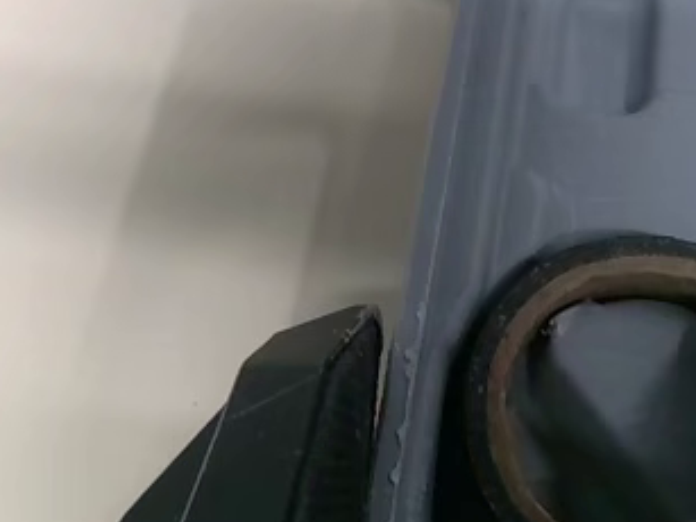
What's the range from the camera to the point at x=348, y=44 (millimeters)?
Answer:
133
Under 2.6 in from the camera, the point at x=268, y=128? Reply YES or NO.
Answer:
NO.
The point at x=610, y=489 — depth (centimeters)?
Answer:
9.4
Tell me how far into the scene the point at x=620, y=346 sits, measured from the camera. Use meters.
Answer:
0.099
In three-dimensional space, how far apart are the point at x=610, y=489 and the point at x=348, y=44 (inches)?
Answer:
2.9
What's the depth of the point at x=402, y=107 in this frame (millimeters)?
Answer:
128
